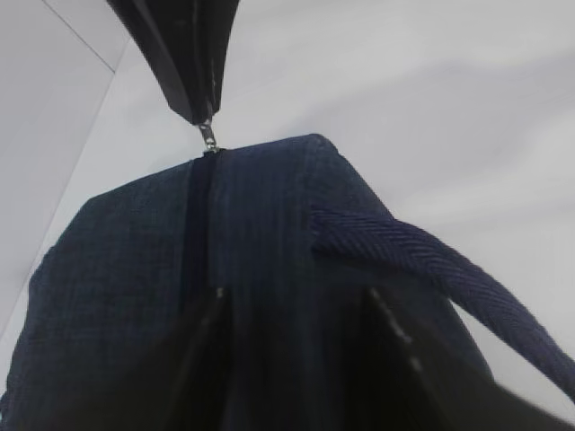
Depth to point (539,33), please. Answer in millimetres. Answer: 365
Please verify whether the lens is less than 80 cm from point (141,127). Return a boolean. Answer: true
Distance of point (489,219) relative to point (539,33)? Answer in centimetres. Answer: 17.6
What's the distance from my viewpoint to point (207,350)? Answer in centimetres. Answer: 8.3
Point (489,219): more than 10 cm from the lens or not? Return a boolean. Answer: true
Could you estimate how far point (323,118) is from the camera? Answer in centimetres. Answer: 42.8
